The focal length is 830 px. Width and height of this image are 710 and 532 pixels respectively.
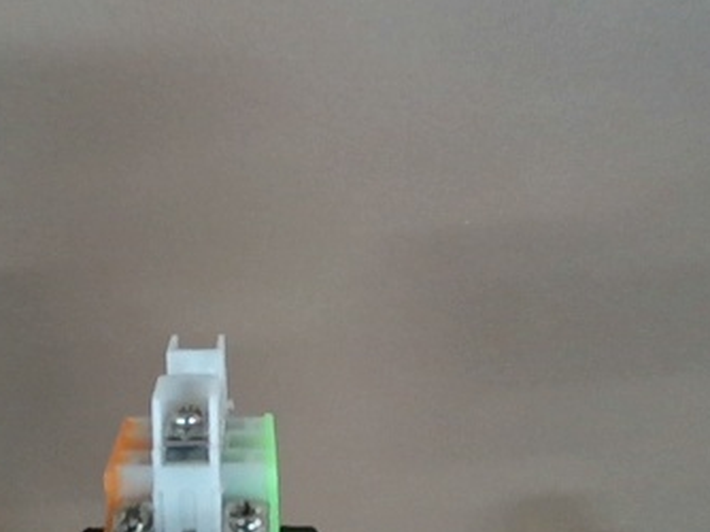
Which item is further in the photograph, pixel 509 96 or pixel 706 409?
pixel 706 409

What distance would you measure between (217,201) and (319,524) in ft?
0.411

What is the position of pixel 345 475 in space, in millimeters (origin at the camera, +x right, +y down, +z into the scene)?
(-4, 73, 290)

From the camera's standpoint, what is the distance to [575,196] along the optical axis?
26.4cm

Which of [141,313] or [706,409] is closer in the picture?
[141,313]

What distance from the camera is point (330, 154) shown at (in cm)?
24.9

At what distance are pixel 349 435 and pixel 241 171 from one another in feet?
0.326

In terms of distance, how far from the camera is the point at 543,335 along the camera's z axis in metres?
0.280

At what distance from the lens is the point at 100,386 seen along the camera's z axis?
0.875 feet

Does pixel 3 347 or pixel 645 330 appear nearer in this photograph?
pixel 3 347

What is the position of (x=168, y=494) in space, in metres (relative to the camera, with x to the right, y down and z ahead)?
(-0.031, 0.038, 0.136)

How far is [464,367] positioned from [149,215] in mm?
115

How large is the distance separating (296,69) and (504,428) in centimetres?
14.1

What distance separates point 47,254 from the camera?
0.248m

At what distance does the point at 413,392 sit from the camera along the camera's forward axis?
281 mm

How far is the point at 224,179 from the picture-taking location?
247mm

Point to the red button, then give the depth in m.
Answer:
(190, 467), 0.137 m

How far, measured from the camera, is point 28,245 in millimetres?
247
